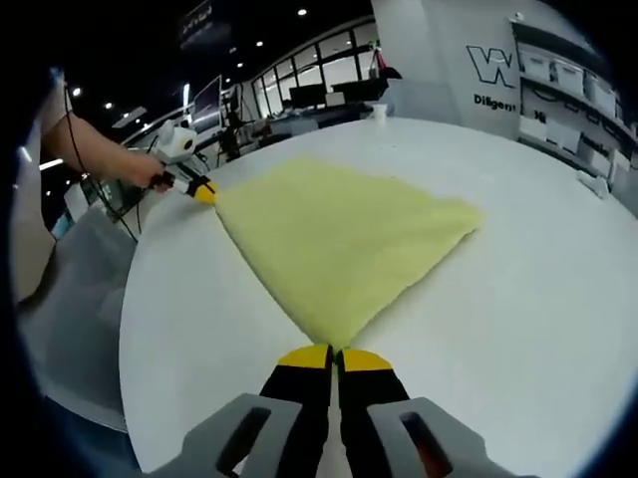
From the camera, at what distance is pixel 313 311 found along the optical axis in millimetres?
142

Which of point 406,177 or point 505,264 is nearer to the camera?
point 505,264

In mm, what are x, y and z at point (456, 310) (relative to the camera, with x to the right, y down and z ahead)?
(88, 42, 126)

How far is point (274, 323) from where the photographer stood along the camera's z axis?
0.463 feet

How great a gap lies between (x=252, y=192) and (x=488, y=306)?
355mm

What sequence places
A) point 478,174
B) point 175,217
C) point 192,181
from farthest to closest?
1. point 175,217
2. point 192,181
3. point 478,174

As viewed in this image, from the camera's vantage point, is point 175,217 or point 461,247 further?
point 175,217

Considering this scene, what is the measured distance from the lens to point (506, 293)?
0.399ft

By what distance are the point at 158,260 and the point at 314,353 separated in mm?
301

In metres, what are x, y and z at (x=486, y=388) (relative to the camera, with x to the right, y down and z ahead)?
(0.093, 0.082, 0.078)

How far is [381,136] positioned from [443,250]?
506mm

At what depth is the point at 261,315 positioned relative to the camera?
0.15 metres

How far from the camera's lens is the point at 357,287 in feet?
0.48

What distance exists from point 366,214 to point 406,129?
58.8 centimetres

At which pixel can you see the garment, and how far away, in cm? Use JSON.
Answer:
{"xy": [339, 249], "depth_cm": 18.3}

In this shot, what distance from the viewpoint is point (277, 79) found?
4.20 meters

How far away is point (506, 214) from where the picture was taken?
0.19 meters

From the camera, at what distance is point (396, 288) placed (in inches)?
5.60
